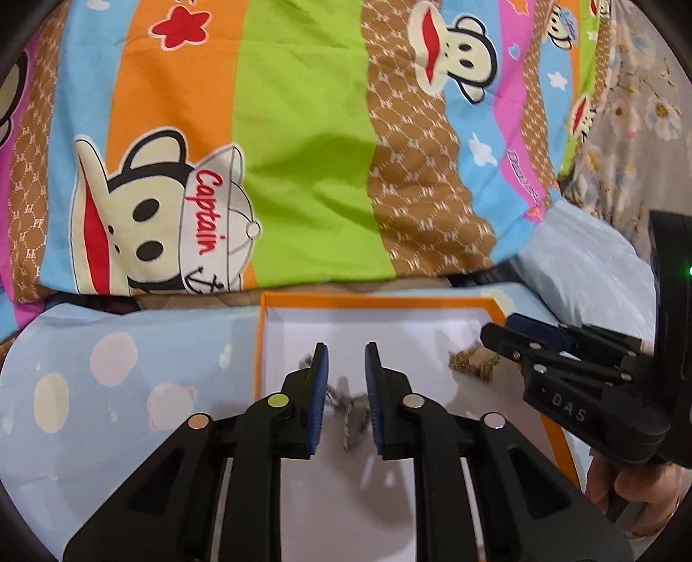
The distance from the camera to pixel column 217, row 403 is 14.0 cm.
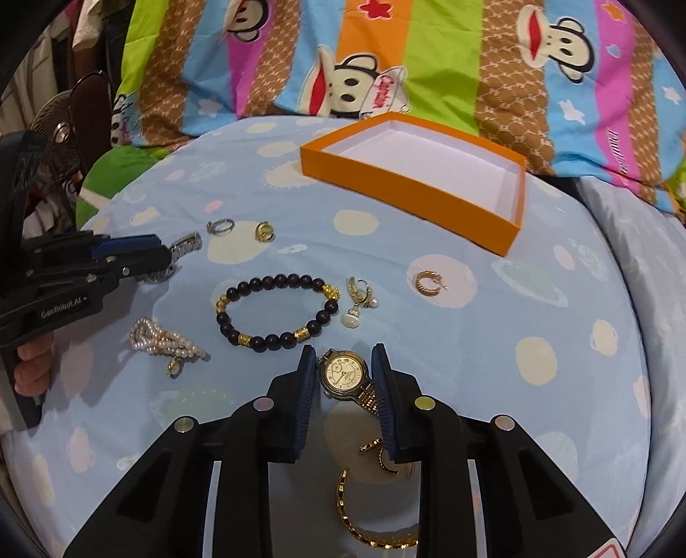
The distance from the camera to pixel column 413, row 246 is 18.6 cm.
